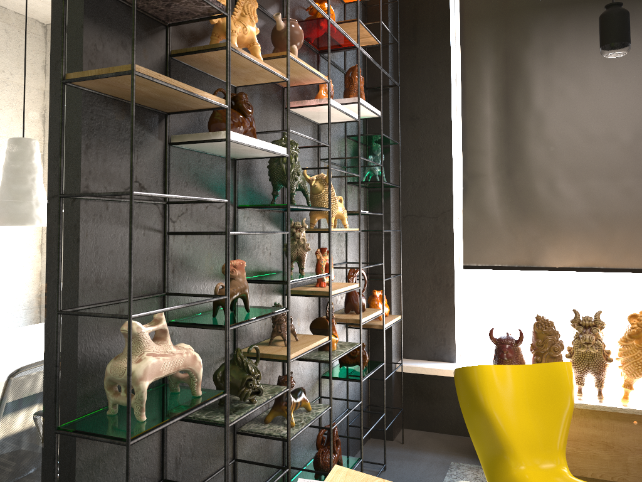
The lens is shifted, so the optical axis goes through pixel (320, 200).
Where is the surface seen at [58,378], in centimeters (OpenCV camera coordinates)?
(-75, 51, 159)

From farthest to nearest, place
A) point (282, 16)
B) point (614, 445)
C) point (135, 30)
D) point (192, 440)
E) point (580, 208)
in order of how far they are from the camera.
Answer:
point (580, 208) > point (614, 445) > point (282, 16) > point (192, 440) > point (135, 30)

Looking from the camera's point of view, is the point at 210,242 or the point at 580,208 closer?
the point at 210,242

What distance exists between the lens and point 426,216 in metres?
4.52

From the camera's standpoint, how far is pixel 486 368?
296cm

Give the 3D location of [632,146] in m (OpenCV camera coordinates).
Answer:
(2.24, -0.39, 3.99)

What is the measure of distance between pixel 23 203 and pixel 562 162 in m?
3.70

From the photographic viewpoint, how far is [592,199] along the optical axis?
160 inches

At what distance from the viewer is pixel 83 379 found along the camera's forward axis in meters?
1.69

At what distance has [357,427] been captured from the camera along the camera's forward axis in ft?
12.5

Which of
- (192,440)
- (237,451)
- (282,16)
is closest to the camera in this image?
(192,440)

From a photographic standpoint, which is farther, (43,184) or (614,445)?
(614,445)

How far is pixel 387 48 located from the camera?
440cm

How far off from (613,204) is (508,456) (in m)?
2.08

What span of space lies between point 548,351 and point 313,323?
1.59 m

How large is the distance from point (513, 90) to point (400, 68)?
3.07 ft

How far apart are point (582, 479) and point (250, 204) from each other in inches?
109

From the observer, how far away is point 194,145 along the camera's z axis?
84.4 inches

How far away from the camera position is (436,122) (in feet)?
14.9

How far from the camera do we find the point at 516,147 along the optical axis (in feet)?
14.0

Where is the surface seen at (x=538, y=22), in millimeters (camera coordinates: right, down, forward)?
(1663, -1360, 4245)

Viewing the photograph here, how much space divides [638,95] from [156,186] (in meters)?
3.56

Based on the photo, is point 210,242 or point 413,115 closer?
point 210,242
